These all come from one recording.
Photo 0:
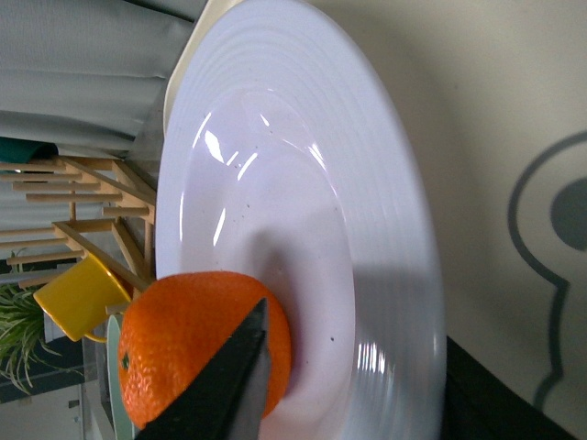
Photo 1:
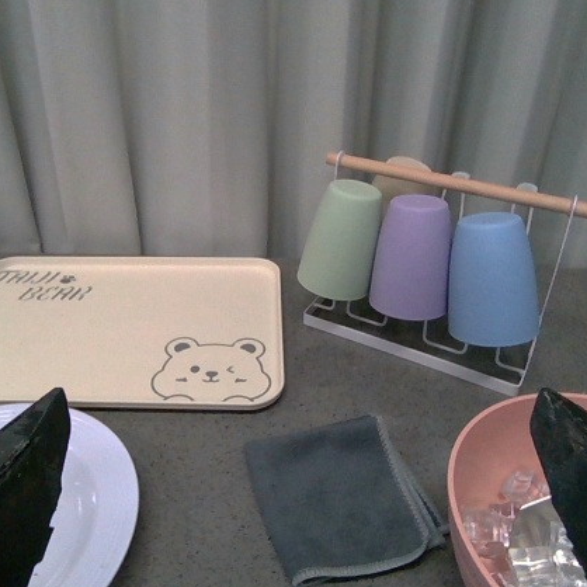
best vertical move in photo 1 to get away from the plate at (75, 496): up
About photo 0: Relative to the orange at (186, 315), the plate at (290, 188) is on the right in the image.
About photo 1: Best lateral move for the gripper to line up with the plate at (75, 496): left.
